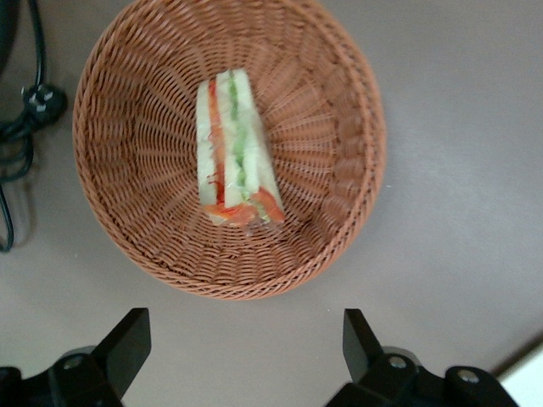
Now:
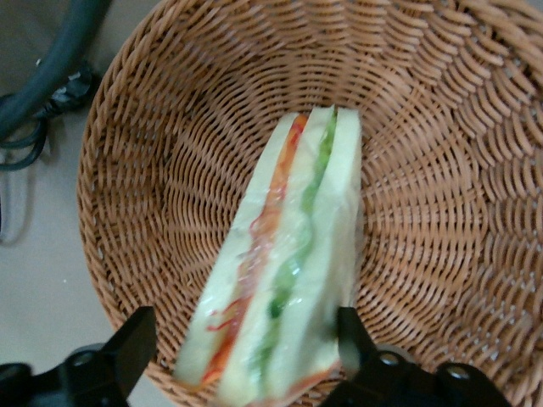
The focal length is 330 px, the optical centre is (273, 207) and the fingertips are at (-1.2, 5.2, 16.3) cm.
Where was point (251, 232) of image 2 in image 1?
[210, 140]
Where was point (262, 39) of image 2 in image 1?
[174, 40]
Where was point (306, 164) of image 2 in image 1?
[225, 100]
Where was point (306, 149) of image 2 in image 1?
[222, 94]
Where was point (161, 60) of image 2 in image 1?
[113, 68]
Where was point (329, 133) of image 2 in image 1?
[232, 83]
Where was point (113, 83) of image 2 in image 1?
[85, 89]
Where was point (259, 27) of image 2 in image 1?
[170, 33]
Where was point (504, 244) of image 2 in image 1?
[344, 125]
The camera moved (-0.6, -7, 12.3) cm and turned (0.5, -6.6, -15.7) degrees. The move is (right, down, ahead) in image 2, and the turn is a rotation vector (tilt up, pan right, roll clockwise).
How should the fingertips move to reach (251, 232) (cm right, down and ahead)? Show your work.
Same point in image 1: (210, 140)
Lens distortion: small
With the camera's turn undone = (210, 140) rotated by (-0.5, 6.6, 15.7) degrees = (268, 135)
Disparity in y = 135 − 232 = -97 px
Pixels from centre = 135 − 207 = -72 px
Depth = (focal length × move down − pixels from centre × move ahead) / disparity = (330 × (-7) − (-72) × 12.3) / (-97) = (-2310 − (-885.6)) / (-97) = -1424.4 / (-97) = 14.7 cm
Right of the camera = (x − centre x) × depth / focal length = (251 − 273) × 14.7 / 330 = -1.0 cm
Down from the camera = (y − centre y) × depth / focal length = (232 − 207) × 14.7 / 330 = 1.1 cm
Offset = (right, down, depth) − fingertips = (-1.0, 1.1, 14.7) − (-1.2, 5.2, 16.3) = (0.2, -4.1, -1.6) cm
Would the fingertips close on that exact spot? no
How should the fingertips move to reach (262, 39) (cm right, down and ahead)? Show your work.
Same point in image 1: (174, 40)
Lens distortion: small
With the camera's turn undone = (174, 40) rotated by (-0.5, 6.6, 15.7) degrees = (261, 32)
Disparity in y = 32 − 39 = -7 px, too small to triangulate
Depth by eye ≈ 20.1 cm
Right of the camera = (x − centre x) × depth / focal length = (262 − 273) × 20.1 / 330 = -0.7 cm
Down from the camera = (y − centre y) × depth / focal length = (39 − 207) × 20.1 / 330 = -10.2 cm
Offset = (right, down, depth) − fingertips = (-0.7, -10.2, 20.1) − (-1.2, 5.2, 16.3) = (0.5, -15.4, 3.8) cm
Would the fingertips close on that exact spot? no
